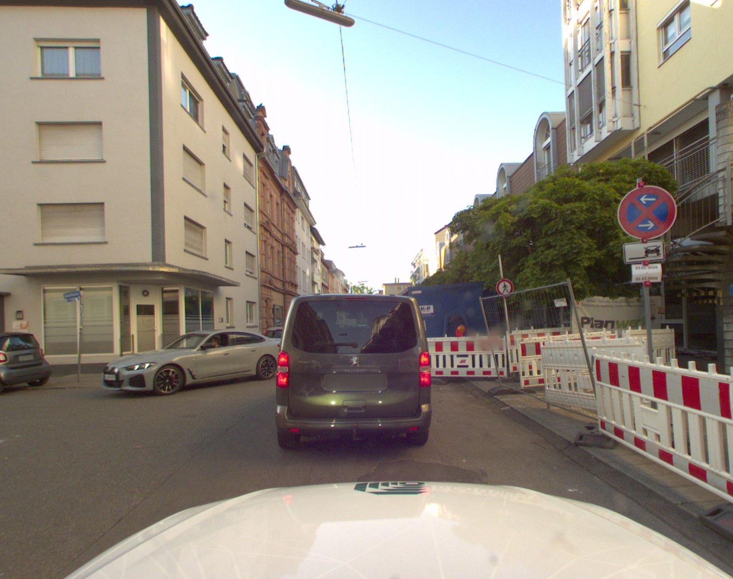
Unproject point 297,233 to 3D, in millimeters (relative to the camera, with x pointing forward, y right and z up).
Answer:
(41861, -6432, 5202)

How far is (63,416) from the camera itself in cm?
780

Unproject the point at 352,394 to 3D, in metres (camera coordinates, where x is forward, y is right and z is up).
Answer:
(4.87, -0.15, -1.19)

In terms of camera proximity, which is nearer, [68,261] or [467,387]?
[467,387]

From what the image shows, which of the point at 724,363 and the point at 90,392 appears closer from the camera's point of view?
the point at 724,363

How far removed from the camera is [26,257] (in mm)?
14850

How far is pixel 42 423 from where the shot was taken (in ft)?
23.9

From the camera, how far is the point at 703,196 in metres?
9.93

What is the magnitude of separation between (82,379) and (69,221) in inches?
214

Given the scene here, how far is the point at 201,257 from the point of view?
60.0 ft

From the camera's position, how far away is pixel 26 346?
1162 cm

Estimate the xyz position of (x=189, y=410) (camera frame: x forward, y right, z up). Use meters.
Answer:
(7.88, -3.21, -2.18)

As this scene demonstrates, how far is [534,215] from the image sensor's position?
9.89 m

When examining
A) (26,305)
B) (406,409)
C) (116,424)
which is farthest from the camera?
(26,305)

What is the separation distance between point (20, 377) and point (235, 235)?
13.0 m

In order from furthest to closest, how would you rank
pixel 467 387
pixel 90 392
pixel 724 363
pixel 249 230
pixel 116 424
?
pixel 249 230 > pixel 90 392 > pixel 467 387 > pixel 116 424 > pixel 724 363

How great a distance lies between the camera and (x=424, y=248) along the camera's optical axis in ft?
251

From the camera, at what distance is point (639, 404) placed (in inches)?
168

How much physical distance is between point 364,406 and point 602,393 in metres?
2.74

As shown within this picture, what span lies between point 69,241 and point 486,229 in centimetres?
1363

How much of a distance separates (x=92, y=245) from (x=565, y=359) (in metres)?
15.0

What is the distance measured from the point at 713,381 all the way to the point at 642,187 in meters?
2.59

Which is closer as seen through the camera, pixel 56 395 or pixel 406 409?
pixel 406 409
